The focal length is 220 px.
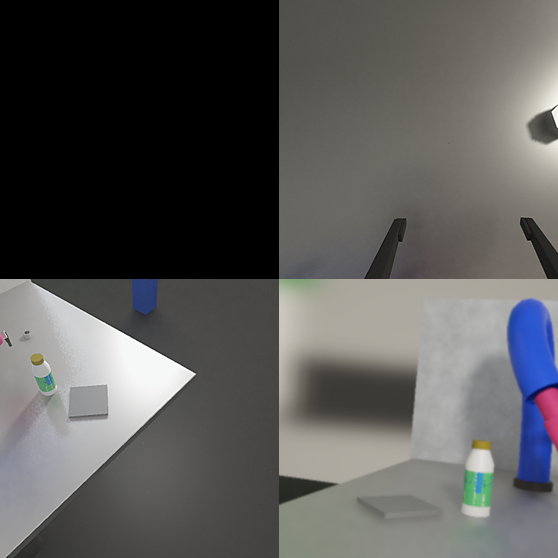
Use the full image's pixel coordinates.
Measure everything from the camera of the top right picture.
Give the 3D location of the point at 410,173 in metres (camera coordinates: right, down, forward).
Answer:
(-0.006, 0.028, 0.181)

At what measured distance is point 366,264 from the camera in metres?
0.165

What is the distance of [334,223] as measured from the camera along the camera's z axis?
0.566 ft

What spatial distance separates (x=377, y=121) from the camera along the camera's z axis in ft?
0.631

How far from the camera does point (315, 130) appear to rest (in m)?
0.191

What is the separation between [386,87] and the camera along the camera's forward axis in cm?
20.0

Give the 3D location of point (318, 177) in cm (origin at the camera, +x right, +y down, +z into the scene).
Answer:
(-7.5, 2.9, 18.1)

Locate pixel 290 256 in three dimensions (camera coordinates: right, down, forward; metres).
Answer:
(-0.087, 0.081, 0.168)

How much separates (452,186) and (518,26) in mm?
180

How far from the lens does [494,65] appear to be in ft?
0.676

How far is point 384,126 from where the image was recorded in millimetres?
191

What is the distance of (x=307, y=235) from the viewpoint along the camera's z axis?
171 millimetres

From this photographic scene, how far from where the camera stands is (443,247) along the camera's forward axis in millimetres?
166

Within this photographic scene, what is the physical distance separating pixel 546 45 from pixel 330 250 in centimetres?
26.7
